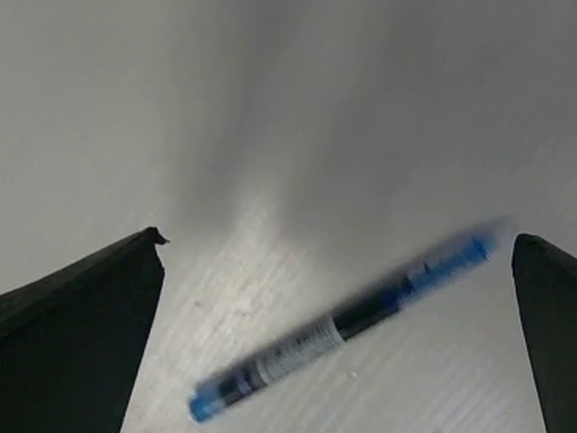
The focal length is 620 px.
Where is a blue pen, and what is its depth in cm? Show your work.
Position in the image: (475, 245)
Edges: (190, 411), (509, 226)
Size in pixels = sqrt((509 - 190)^2 + (411 - 226)^2) = 369 px
Real size: about 12.5 cm
Depth = focal length * real size / size in pixels = 620 * 12.5 / 369 = 21.0 cm
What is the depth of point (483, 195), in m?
0.20
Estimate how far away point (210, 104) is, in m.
0.19
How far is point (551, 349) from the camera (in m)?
0.12
